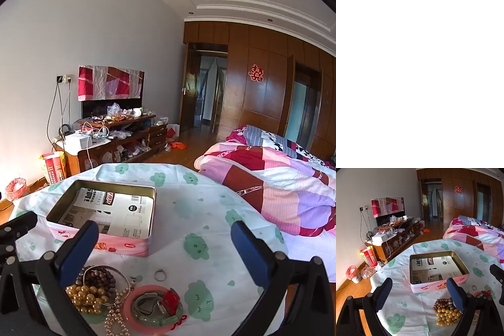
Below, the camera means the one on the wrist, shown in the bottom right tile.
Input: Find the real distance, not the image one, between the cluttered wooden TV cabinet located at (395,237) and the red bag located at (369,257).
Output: 0.55 m
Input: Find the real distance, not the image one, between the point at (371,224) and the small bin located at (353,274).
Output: 0.91 m
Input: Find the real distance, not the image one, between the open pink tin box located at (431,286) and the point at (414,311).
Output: 0.09 m
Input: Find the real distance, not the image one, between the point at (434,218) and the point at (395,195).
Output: 3.36 m
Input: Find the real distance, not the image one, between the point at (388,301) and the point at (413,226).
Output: 1.82 m
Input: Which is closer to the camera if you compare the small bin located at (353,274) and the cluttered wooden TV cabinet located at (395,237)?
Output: the small bin
